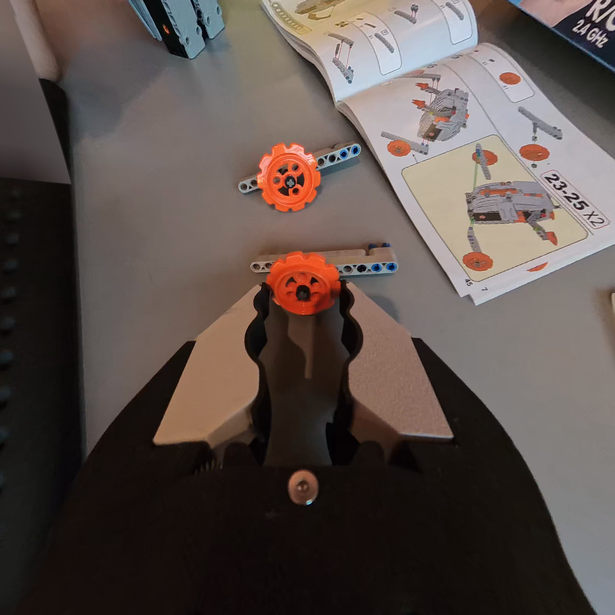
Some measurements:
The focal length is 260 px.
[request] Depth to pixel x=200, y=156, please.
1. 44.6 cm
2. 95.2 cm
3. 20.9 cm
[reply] 3
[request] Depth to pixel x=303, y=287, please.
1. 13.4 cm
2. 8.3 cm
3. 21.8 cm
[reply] 1
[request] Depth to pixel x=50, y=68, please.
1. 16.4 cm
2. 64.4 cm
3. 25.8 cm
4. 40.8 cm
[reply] 3
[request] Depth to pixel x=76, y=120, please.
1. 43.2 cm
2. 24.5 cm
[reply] 2
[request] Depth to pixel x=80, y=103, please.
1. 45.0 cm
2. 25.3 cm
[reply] 2
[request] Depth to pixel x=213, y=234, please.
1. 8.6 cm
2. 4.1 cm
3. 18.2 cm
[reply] 3
